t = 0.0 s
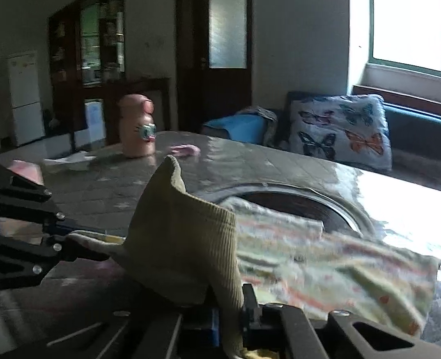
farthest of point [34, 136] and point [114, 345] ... Point [34, 136]
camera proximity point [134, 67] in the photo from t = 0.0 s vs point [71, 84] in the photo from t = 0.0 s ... Point [134, 67] in the photo from t = 0.0 s
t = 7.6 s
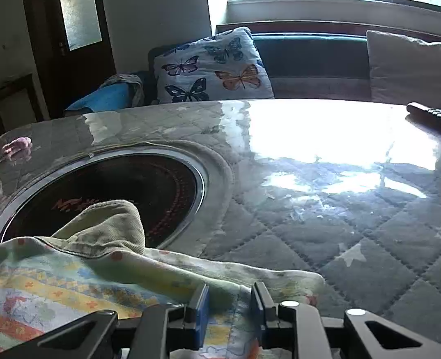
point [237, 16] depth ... 89.9 in
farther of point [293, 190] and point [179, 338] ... Point [293, 190]
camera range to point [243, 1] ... 87.4 in
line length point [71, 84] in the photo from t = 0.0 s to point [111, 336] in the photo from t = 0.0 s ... 195.0 in
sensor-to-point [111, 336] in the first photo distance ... 2.8 in
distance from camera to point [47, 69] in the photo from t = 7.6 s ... 94.2 in
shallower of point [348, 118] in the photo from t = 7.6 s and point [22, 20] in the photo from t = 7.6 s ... Point [348, 118] in the photo from t = 7.6 s
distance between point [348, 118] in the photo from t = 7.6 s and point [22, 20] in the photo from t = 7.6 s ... 115.3 in
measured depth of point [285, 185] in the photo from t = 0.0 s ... 22.6 in
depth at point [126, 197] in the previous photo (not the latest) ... 20.7 in
